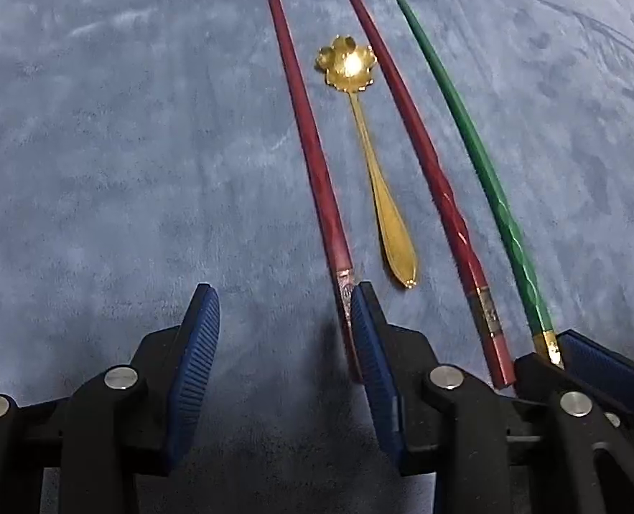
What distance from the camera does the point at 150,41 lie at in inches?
7.16

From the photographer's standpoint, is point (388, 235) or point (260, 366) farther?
point (388, 235)

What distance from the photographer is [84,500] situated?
0.05 metres

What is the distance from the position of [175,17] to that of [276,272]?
14.1 cm

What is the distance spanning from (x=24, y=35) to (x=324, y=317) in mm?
203

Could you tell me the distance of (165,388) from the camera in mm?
82

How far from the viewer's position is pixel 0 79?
0.520 ft

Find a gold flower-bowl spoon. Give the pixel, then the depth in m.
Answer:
[365, 137], 0.185 m

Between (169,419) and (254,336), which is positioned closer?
(169,419)

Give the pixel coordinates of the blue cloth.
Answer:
(30, 143)

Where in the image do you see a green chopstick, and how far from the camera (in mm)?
(484, 166), 190 mm

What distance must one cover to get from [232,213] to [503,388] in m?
0.12

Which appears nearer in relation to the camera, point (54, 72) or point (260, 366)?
point (260, 366)

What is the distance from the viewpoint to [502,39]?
0.24 meters

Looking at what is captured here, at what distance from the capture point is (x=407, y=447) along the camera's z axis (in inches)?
2.86

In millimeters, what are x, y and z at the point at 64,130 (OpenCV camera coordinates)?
(-105, -50, 157)

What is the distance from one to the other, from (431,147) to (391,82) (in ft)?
0.13

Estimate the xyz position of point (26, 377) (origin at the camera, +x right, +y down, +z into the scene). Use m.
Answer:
(-0.097, 0.046, 0.124)

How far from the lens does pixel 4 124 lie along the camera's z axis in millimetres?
152

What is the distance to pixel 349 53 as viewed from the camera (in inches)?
7.26
